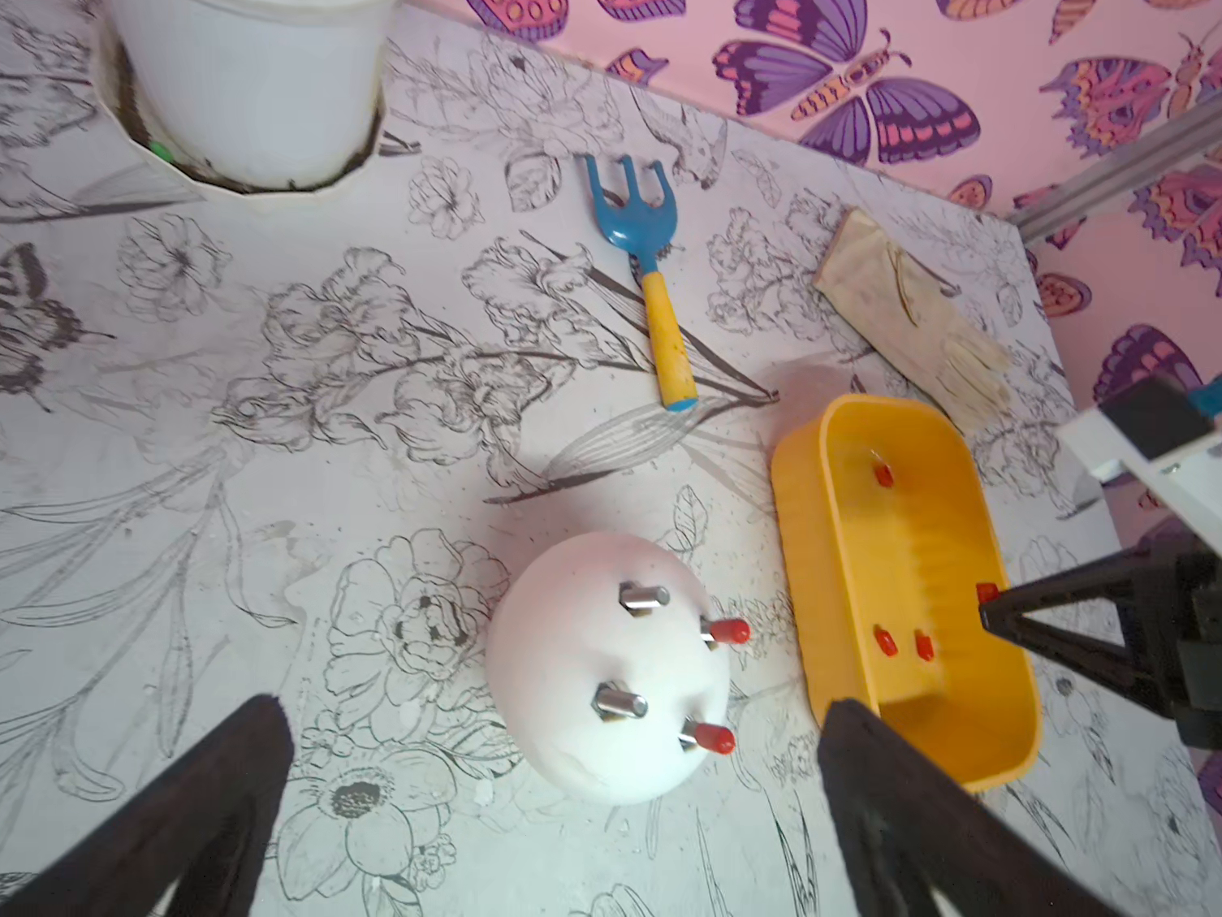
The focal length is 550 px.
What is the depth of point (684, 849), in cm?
32.5
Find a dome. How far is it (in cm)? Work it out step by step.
Location: (564, 643)
Edges: (530, 765), (701, 582)
Apparent size = √((701 − 530)² + (765 − 582)²) = 250 px
True size ≈ 11.0 cm
Distance from the camera = focal length × true size / apparent size = 550 × 11.0 / 250 = 24.2 cm
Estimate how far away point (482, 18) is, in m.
0.48
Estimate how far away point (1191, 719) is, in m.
0.24
